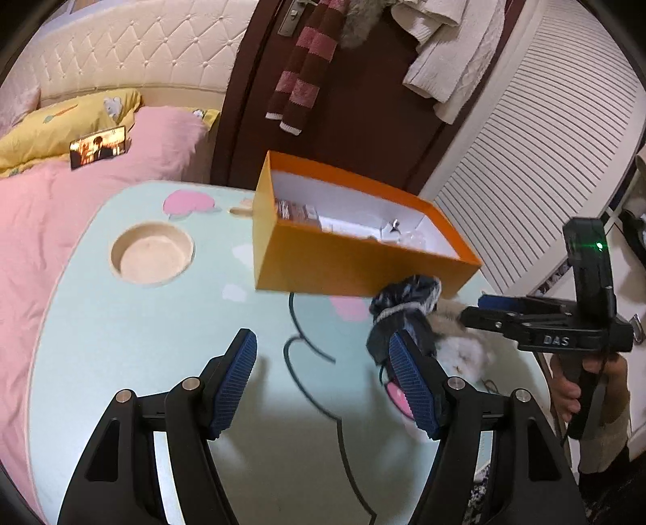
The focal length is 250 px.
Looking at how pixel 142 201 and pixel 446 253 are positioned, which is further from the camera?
pixel 446 253

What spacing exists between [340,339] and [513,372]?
0.267 meters

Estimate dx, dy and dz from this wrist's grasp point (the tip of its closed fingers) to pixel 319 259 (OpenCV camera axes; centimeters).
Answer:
(0.0, -4.2, 4.9)

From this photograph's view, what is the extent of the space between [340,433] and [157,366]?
0.396 ft

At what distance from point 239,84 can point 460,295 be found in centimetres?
79.4

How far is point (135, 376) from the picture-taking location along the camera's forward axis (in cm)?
10.5

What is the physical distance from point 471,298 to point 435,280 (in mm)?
188

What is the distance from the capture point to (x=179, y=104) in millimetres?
575

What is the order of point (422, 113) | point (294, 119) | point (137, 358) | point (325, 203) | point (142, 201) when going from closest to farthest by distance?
point (137, 358) → point (142, 201) → point (325, 203) → point (294, 119) → point (422, 113)

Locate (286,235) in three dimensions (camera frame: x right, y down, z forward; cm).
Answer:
(-2.2, -2.2, 15.8)

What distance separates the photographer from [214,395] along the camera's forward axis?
2.66 inches

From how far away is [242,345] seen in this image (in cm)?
9.7

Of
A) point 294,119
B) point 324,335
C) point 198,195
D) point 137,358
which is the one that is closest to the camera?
point 137,358

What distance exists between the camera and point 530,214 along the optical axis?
49.8 centimetres

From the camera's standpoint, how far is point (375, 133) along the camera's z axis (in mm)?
756

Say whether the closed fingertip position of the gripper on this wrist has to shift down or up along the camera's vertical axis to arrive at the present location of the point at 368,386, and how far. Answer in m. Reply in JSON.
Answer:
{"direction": "down", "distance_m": 0.051}

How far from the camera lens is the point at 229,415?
0.071 m

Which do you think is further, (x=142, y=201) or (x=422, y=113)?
(x=422, y=113)

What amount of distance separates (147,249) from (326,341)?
176mm

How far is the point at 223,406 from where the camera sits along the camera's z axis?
0.069 meters

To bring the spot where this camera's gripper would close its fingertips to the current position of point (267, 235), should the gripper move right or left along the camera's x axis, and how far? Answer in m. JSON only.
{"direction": "left", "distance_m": 0.036}

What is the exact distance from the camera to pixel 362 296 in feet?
0.746

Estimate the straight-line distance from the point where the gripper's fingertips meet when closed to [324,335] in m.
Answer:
0.055

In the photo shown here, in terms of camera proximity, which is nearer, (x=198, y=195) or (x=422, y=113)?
(x=198, y=195)

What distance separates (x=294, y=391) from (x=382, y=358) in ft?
0.231

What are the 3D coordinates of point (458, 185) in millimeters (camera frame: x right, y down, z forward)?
(517, -316, 785)

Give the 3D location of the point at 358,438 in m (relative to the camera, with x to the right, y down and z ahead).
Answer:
(0.024, 0.109, 0.131)
